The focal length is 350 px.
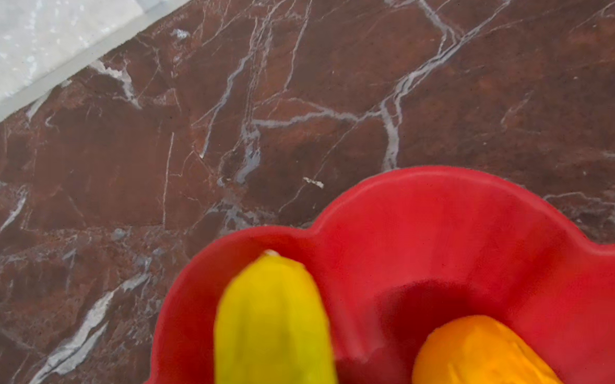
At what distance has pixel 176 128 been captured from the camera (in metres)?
0.22

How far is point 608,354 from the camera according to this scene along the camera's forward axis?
144 millimetres

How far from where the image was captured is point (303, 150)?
0.670ft

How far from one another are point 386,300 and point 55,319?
0.20m

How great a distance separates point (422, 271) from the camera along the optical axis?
159 mm

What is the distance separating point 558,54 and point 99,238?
26.8 centimetres

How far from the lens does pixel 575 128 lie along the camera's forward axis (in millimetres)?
191

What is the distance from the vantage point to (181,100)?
0.741 ft

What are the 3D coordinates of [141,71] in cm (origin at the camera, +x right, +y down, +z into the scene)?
(-12.0, -8.2, 23.7)

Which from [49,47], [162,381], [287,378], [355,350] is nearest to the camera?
[287,378]

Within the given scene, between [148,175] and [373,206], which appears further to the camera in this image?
[148,175]

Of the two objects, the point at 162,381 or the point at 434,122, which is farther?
the point at 434,122

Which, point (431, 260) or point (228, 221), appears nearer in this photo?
point (431, 260)

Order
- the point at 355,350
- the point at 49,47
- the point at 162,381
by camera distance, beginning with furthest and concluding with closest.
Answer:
the point at 49,47, the point at 355,350, the point at 162,381

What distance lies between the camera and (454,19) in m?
0.21

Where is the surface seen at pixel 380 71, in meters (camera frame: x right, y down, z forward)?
(0.038, -0.062, 0.212)

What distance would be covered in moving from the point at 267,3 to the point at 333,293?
17.9cm

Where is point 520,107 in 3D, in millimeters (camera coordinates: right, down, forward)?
(98, -37, 197)

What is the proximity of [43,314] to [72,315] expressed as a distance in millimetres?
25

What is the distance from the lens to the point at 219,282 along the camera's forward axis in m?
0.15

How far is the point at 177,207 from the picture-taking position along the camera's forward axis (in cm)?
20.5

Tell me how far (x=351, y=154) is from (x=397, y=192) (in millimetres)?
62

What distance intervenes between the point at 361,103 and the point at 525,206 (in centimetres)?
9.9
